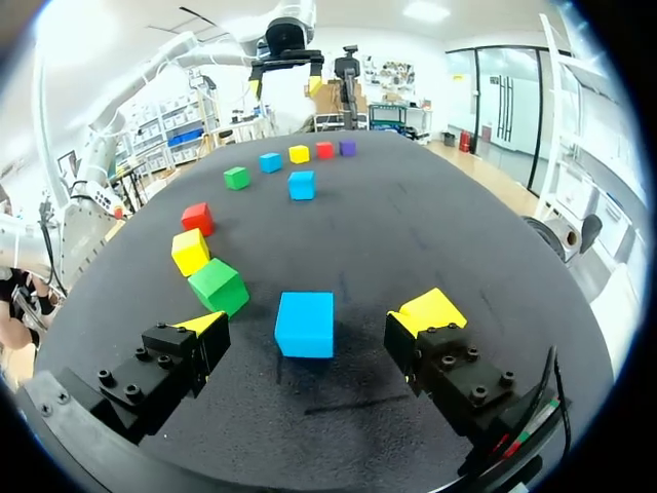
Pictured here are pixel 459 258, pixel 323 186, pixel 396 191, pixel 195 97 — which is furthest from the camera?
pixel 195 97

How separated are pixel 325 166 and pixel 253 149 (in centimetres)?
31.1

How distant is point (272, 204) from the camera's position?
0.921ft

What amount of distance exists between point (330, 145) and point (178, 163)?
502.4 cm

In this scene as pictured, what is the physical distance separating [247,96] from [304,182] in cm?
435.4

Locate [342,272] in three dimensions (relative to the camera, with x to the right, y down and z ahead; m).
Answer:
(0.022, 0.027, 0.174)

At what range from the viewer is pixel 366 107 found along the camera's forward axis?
341.5cm

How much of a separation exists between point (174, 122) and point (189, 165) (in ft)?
3.806

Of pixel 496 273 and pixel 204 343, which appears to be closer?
pixel 204 343

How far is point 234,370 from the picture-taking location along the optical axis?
110 millimetres

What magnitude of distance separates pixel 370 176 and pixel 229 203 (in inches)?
8.89

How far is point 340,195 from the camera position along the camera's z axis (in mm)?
287

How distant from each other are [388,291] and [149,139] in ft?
18.990

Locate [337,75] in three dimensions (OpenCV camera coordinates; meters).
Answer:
(0.275, -1.997, 2.086)

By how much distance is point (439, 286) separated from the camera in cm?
15.0

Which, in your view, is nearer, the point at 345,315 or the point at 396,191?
the point at 345,315

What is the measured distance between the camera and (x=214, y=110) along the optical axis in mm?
3570

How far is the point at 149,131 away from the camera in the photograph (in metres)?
3.508

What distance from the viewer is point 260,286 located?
0.552 feet

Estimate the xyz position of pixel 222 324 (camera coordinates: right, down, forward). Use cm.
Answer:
(-4.5, 4.1, 9.2)

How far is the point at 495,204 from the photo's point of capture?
0.813ft

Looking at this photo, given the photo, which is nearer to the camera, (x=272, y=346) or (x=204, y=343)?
(x=204, y=343)

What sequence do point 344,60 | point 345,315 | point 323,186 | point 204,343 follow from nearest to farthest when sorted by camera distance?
point 204,343
point 345,315
point 323,186
point 344,60
